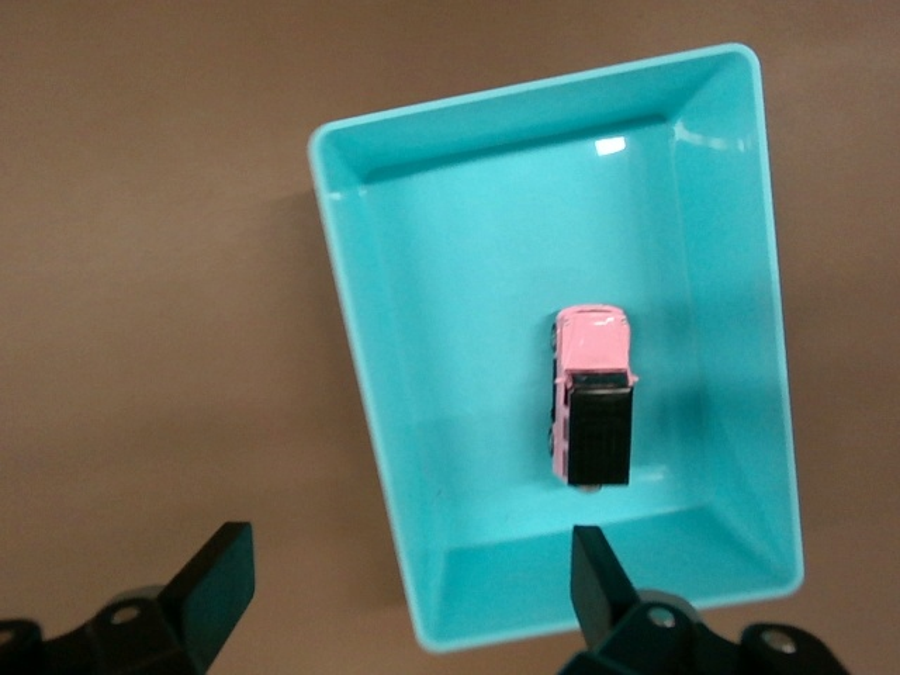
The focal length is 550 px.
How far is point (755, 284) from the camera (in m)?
0.303
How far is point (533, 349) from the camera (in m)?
0.398
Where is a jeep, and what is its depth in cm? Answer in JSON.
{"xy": [591, 394], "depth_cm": 36.1}
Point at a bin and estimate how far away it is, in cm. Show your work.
Position in the image: (366, 352)
Endpoints: (361, 395), (781, 315)
Span in the image = √((781 - 361)² + (395 - 315)²) = 428 px
Physical span ≈ 23.4 cm
Depth = focal length × physical span / span in the image = 550 × 23.4 / 428 = 30.1 cm
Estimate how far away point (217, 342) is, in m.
0.398
